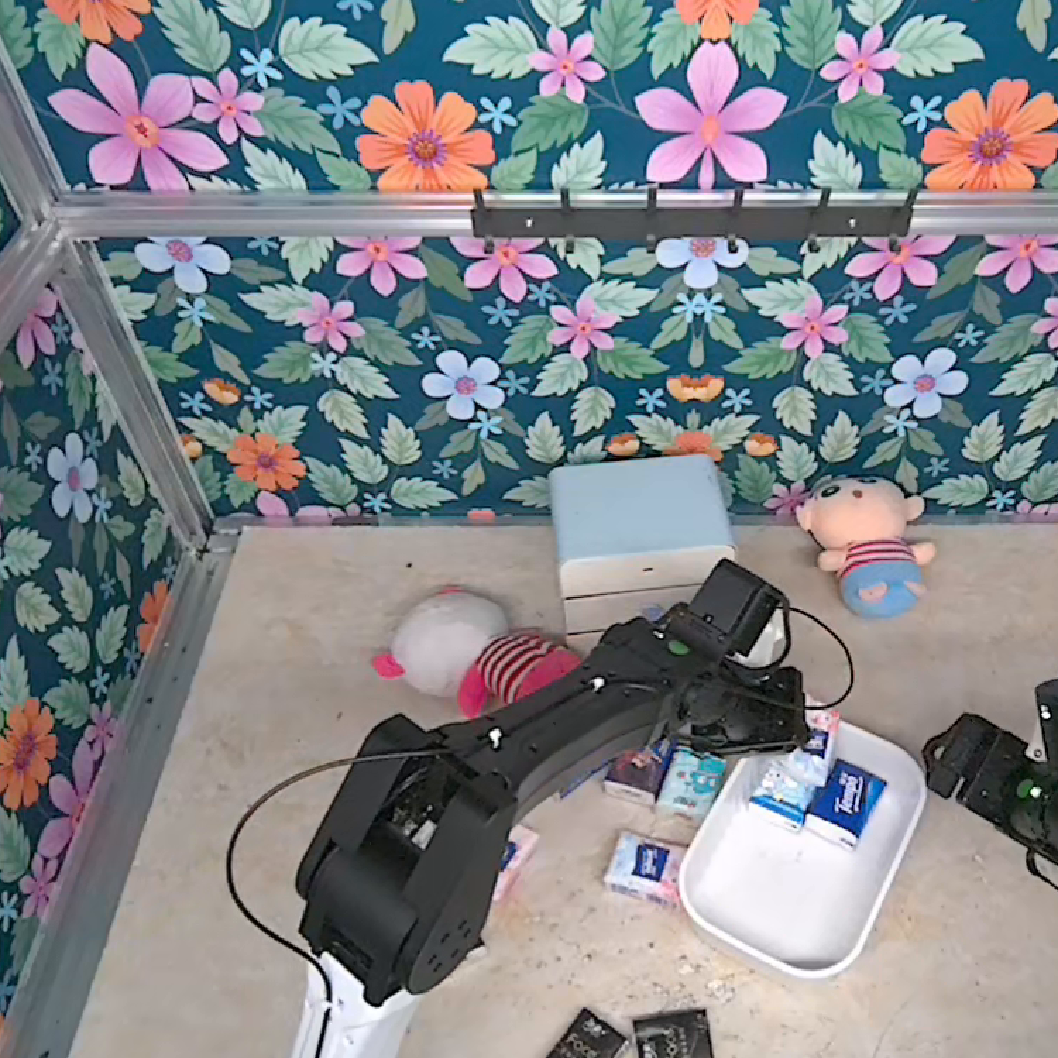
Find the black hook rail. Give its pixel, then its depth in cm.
(566, 223), 93.9 cm
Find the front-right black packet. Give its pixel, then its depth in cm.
(667, 1043), 83.3 cm
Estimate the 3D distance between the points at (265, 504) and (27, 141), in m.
0.456
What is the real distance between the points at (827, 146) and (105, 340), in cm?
72.8
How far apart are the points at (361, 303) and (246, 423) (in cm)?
22.2
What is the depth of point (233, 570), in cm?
119.3
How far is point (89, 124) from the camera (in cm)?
89.5
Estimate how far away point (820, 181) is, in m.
0.945
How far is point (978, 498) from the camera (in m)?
1.249
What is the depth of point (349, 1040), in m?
0.582
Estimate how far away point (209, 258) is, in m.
1.000
